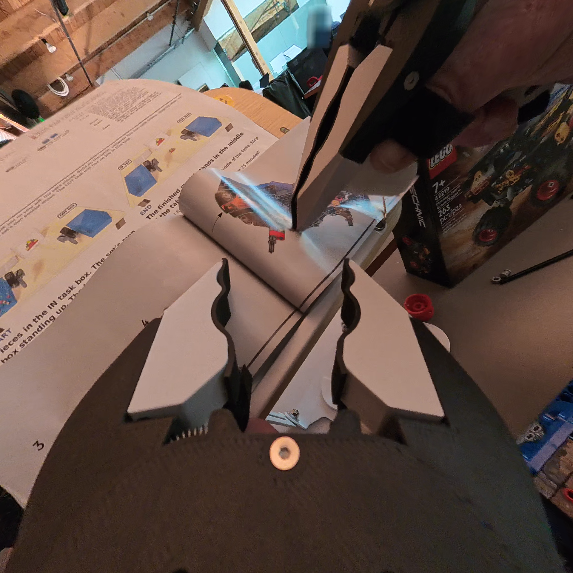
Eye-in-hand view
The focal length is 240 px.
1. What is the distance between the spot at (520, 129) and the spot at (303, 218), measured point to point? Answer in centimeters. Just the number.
24.1
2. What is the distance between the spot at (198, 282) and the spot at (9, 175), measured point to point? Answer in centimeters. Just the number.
27.1
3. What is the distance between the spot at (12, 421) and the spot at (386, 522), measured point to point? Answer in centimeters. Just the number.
20.8
